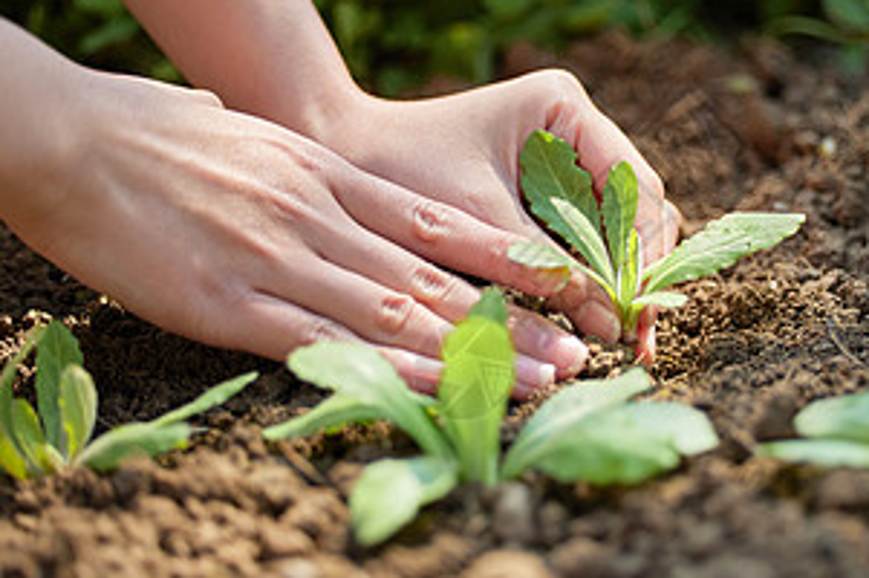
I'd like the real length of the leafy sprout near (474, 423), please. Around 132 mm
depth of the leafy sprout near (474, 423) Around 550 mm
